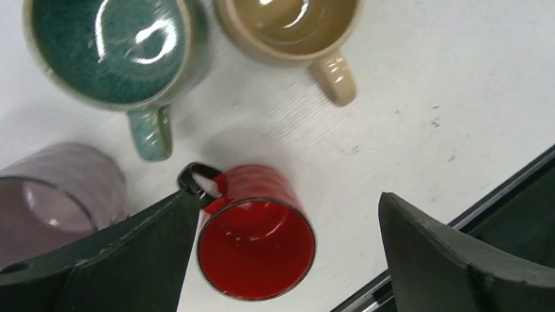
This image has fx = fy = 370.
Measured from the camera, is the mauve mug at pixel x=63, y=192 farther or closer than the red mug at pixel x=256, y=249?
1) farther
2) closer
2
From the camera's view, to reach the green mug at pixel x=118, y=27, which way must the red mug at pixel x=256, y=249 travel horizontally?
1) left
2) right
1
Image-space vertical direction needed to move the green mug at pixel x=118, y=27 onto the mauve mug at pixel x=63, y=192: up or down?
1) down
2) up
1
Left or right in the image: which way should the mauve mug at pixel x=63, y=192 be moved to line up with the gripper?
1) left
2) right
2
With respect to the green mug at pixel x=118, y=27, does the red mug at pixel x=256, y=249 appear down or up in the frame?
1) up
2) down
2
